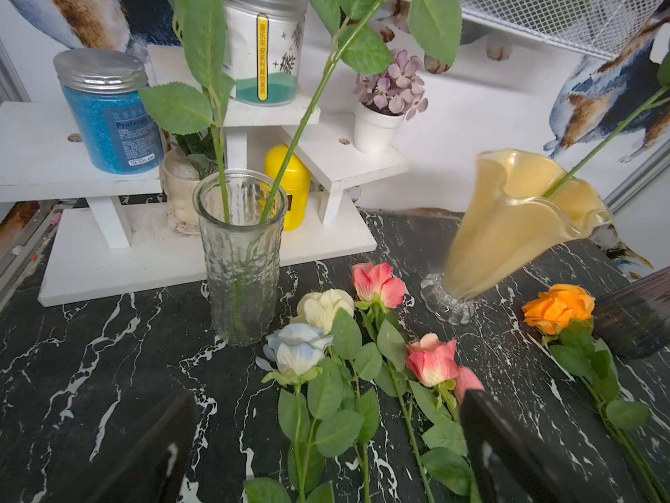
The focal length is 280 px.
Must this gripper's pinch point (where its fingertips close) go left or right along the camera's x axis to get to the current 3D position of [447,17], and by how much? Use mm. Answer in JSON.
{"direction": "right", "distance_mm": 81}

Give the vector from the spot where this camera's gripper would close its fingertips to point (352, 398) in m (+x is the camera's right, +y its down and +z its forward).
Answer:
(0.021, 0.109, 0.229)

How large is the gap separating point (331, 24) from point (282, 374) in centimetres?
30.8

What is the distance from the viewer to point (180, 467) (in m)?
0.08

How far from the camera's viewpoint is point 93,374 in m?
0.30

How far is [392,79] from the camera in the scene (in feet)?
1.08

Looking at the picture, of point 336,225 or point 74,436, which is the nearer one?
point 74,436

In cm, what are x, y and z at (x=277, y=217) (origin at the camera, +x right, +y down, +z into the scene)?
(-4.7, -2.6, 23.1)

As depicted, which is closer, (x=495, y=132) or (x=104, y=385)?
(x=104, y=385)

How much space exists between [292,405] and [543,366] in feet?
1.26

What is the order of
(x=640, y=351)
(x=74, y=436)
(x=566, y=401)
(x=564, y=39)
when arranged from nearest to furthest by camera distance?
(x=74, y=436) → (x=564, y=39) → (x=566, y=401) → (x=640, y=351)

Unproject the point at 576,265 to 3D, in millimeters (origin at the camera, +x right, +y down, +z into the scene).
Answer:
(529, 28, 622)

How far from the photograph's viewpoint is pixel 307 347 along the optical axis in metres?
0.30

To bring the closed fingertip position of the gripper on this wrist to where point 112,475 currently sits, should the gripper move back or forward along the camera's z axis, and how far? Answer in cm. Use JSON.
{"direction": "back", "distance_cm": 3.9}

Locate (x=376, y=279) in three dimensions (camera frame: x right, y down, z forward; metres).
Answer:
(0.059, 0.038, 0.407)

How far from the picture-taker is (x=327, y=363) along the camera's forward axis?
0.31 m

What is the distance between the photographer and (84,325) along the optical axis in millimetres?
327

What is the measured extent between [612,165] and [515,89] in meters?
0.35

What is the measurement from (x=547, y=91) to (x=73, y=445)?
0.79 m

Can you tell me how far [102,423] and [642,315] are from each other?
73.3 centimetres

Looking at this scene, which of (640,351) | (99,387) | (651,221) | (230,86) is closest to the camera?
(230,86)

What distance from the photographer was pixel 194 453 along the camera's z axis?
280 mm

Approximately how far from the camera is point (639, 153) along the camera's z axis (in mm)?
611

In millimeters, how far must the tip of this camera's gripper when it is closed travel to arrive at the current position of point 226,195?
217

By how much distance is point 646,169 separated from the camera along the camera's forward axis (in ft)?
2.11

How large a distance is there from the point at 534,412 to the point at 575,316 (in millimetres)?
176

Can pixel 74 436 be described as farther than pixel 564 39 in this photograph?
No
